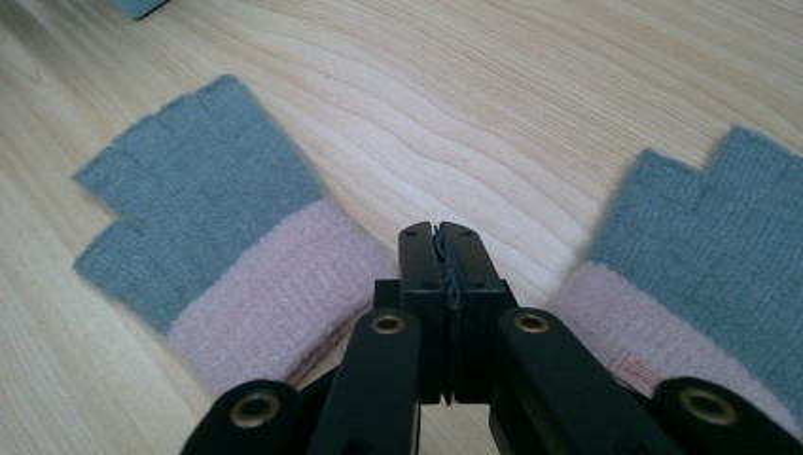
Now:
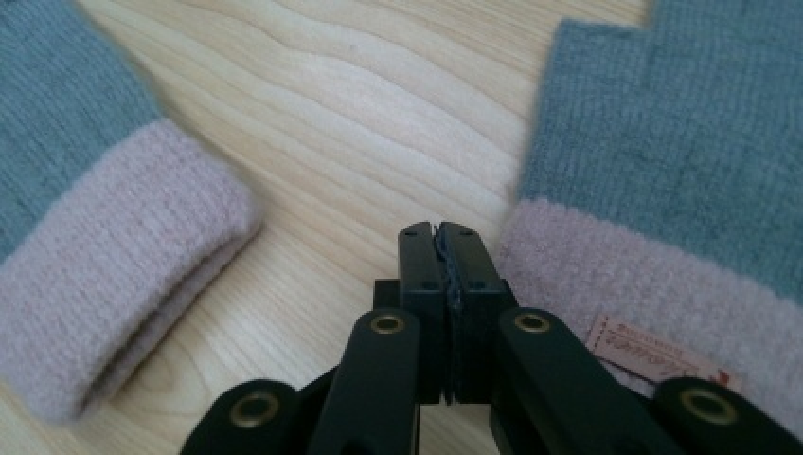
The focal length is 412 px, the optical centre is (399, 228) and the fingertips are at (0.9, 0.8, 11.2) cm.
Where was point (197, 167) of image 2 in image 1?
[355, 240]
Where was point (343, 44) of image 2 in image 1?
[459, 157]
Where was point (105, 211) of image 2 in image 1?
[286, 265]
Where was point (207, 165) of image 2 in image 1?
[361, 240]
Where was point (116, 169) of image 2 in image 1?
[294, 234]
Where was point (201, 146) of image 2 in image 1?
[354, 224]
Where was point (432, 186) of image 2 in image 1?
[523, 277]
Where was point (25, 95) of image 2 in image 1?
[217, 164]
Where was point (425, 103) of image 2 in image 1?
[520, 212]
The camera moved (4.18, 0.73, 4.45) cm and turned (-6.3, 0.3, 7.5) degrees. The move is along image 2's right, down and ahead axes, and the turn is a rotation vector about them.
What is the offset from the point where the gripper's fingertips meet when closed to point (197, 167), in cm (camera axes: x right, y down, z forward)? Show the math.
Match in image 1: (355, 240)
Lens distortion: small
Without the rotation = (355, 240) rotated by (6.3, -0.3, -7.5) degrees = (352, 201)
Disparity in x = 352 - 197 = 155 px
Pixels from centre = 352 - 399 = -47 px
Depth = (focal length * move right - pixels from centre * move ahead) / disparity = (412 * 4.18 - (-47) * 4.45) / 155 = (1722.16 - (-209.15)) / 155 = 1931.31 / 155 = 12.5 cm
Right of the camera = (x - centre x) * depth / focal length = (197 - 399) * 12.5 / 412 = -6.1 cm
Down from the camera = (y - centre y) * depth / focal length = (167 - 228) * 12.5 / 412 = -1.9 cm
From the fingertips = (right, down, depth) - fingertips = (-6.1, -1.9, 12.5) - (0.9, 0.8, 11.2) = (-7.0, -2.7, 1.3) cm
Would the fingertips close on that exact spot? no
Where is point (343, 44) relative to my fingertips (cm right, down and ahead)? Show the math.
Match in image 1: (459, 157)
Lens distortion: small
Without the rotation = (459, 157) rotated by (6.3, -0.3, -7.5) degrees = (445, 102)
Disparity in x = 445 - 343 = 102 px
Pixels from centre = 445 - 399 = 46 px
Depth = (focal length * move right - pixels from centre * move ahead) / disparity = (412 * 4.18 - 46 * 4.45) / 102 = (1722.16 - 204.7) / 102 = 1517.46 / 102 = 14.9 cm
Right of the camera = (x - centre x) * depth / focal length = (343 - 399) * 14.9 / 412 = -2.0 cm
Down from the camera = (y - centre y) * depth / focal length = (44 - 228) * 14.9 / 412 = -6.7 cm
From the fingertips = (right, down, depth) - fingertips = (-2.0, -6.7, 14.9) - (0.9, 0.8, 11.2) = (-2.9, -7.5, 3.7) cm
Would the fingertips close on that exact spot? no
